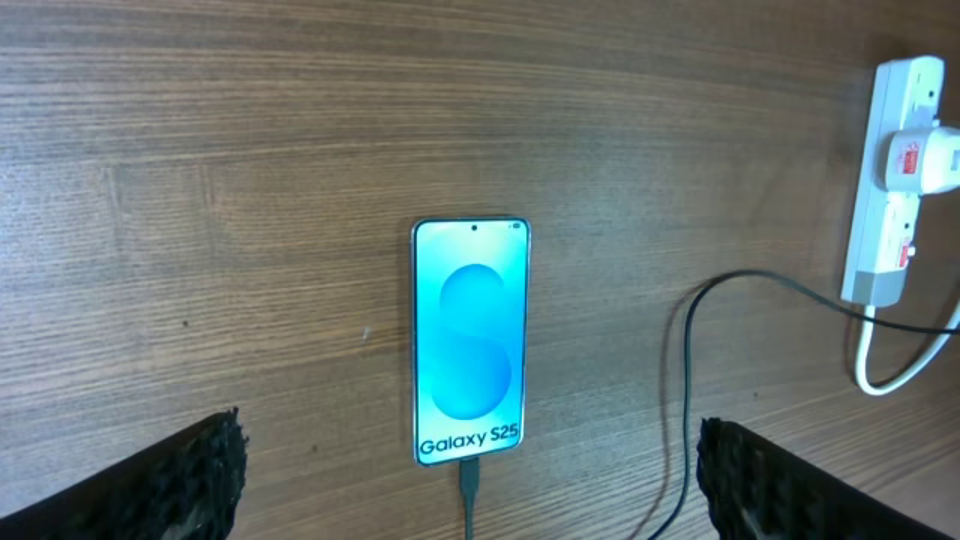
The phone located at (471, 249), left or right of the fingertips, and how much (centimetres)? Left 0.5 cm
Forward gap along the tool axis between gripper tips and the phone located at (471, 249) (centimetres)? ~18.0 cm
